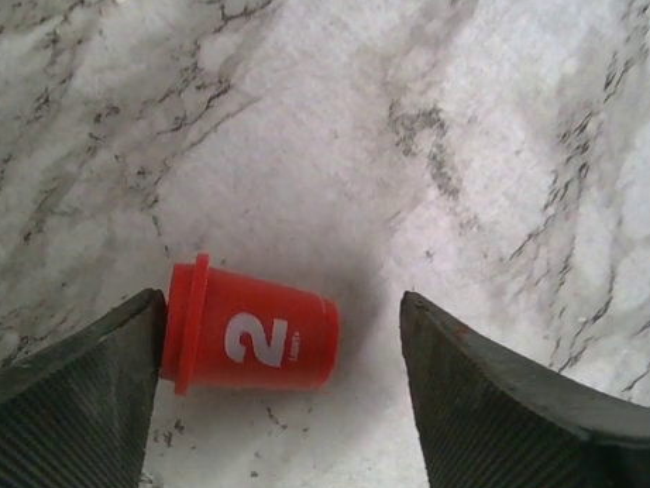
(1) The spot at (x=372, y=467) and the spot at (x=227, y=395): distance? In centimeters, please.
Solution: Roughly 5 centimeters
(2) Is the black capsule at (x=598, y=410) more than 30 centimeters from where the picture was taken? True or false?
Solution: Not visible
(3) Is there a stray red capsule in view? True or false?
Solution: True
